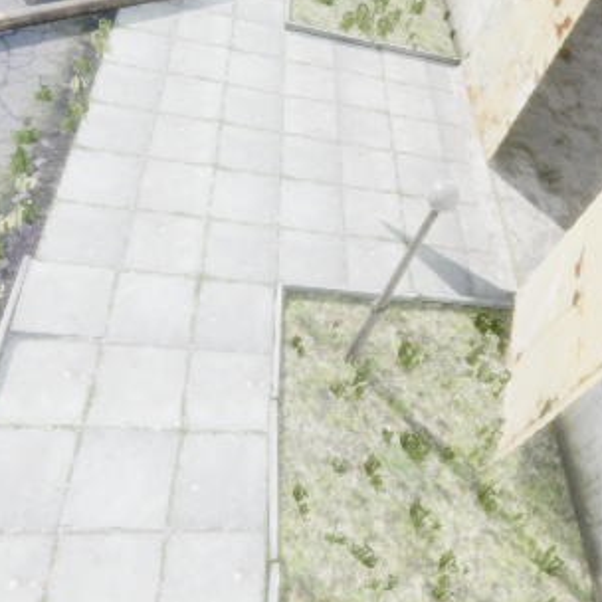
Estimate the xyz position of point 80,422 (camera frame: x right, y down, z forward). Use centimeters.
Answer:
(-229, 120, 758)

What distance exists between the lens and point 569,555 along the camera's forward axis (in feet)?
25.8

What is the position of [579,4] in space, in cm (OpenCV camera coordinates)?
(408, -432, 823)

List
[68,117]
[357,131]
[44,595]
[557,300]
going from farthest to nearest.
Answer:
[357,131], [68,117], [557,300], [44,595]

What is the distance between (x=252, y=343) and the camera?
843 centimetres

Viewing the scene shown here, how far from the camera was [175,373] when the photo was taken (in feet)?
26.4

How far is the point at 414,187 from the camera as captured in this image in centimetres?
1047

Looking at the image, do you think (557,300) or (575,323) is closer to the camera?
(575,323)

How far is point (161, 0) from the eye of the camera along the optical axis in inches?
457

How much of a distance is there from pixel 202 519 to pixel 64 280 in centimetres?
328

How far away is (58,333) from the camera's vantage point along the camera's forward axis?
7956mm

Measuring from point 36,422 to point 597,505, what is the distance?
20.9 feet

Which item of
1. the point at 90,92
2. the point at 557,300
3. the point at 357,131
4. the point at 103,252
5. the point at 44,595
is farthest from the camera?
the point at 357,131

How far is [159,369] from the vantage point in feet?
26.4

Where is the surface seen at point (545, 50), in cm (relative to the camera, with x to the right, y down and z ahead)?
(389, -396, 912)

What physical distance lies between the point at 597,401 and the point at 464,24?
28.3 feet

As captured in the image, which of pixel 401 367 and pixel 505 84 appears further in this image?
pixel 505 84

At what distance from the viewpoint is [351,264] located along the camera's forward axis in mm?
9372

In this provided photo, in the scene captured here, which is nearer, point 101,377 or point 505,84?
point 101,377

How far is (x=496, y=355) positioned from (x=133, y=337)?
15.9 ft

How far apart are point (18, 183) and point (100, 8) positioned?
410 cm

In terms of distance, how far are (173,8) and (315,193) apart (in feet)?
16.1

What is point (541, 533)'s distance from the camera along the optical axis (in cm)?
791
